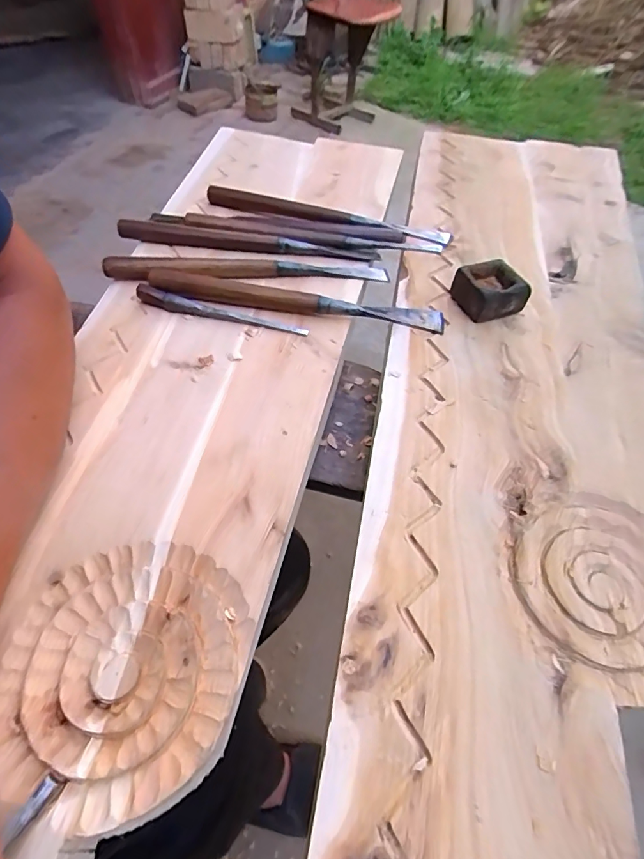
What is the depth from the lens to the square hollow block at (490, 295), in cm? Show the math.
Edges: (449, 291), (531, 291)
Real size across the view ≈ 7.1 cm
Apparent size = 531 - 449 = 82 px
Focal length ≈ 440 px
Depth = focal length * real size / apparent size = 440 * 7.1 / 82 = 38.1 cm
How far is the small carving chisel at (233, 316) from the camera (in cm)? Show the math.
Edges: (136, 288), (305, 337)
Real size across the view ≈ 14.8 cm
Apparent size = sqrt((305 - 136)^2 + (337 - 288)^2) = 176 px
Depth = focal length * real size / apparent size = 440 * 14.8 / 176 = 37.0 cm
